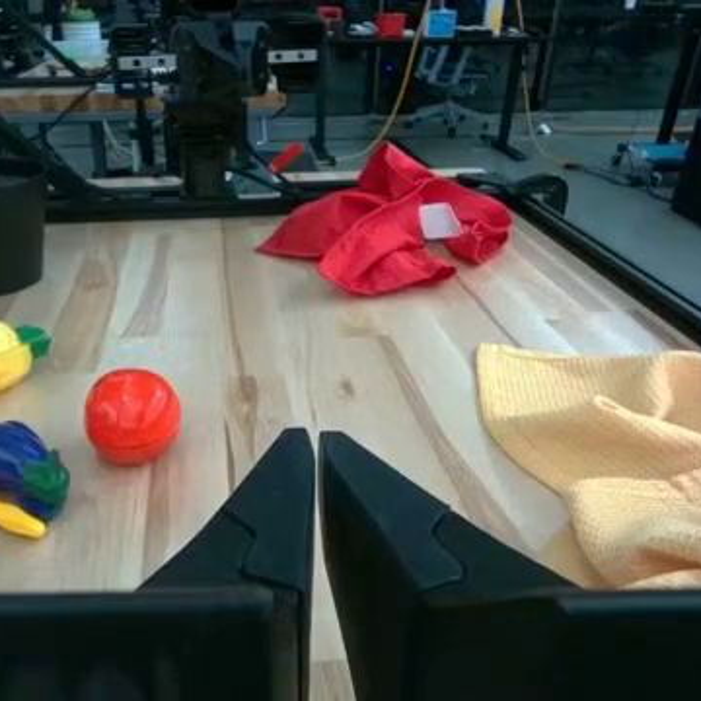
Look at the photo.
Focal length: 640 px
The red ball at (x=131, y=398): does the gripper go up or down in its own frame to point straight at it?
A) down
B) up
A)
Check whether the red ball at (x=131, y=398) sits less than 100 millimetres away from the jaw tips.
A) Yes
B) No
B)
